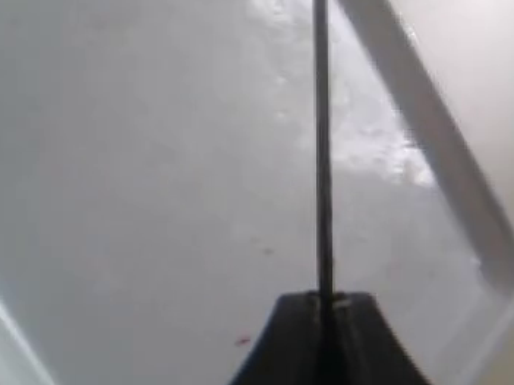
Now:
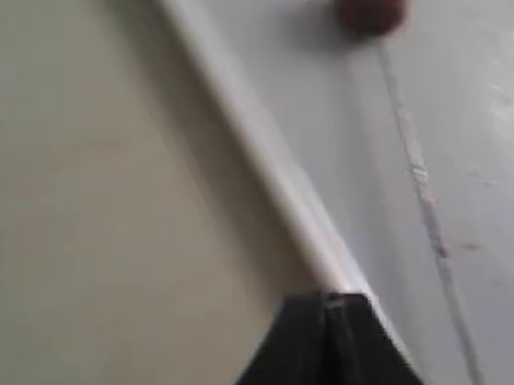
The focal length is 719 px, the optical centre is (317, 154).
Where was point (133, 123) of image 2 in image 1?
out of view
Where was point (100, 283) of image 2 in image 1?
out of view
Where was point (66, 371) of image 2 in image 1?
out of view
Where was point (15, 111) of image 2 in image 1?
out of view
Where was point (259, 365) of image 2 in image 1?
on the gripper
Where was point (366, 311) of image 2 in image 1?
on the gripper
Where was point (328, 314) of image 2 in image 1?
on the gripper
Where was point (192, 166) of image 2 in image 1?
out of view
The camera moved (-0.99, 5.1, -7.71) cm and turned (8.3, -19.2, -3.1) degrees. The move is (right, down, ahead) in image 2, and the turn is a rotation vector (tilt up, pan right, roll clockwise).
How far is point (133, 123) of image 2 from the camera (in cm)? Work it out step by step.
In image 1: out of view, so can't triangulate
Depth by eye ≈ 25.2 cm
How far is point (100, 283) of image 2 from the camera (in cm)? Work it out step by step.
In image 1: out of view, so can't triangulate
Depth by eye ≈ 22.9 cm
